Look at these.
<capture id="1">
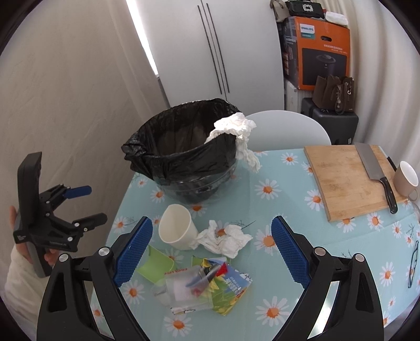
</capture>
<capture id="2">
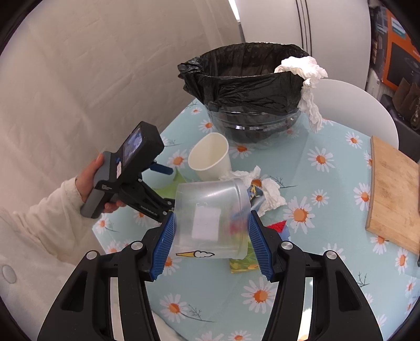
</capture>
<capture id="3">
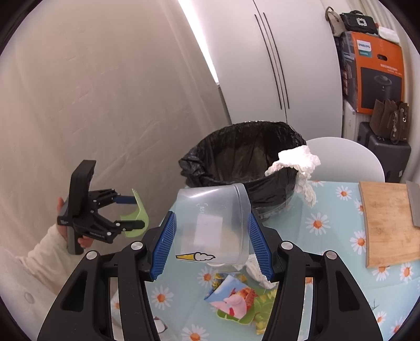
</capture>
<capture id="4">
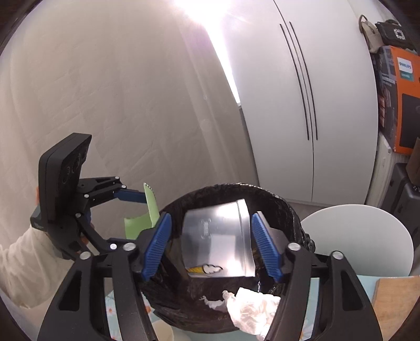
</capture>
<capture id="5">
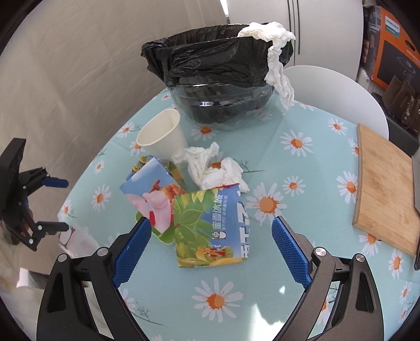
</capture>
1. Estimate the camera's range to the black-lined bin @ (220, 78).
about 0.192m
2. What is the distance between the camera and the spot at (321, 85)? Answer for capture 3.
about 0.834m
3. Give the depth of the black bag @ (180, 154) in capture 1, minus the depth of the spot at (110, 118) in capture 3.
-0.254m
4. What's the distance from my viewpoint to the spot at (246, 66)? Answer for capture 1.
about 1.007m
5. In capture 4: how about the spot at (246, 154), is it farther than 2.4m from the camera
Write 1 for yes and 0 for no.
0
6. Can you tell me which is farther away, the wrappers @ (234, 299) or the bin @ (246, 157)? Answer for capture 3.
the bin
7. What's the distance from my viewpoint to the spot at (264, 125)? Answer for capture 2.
about 0.269m
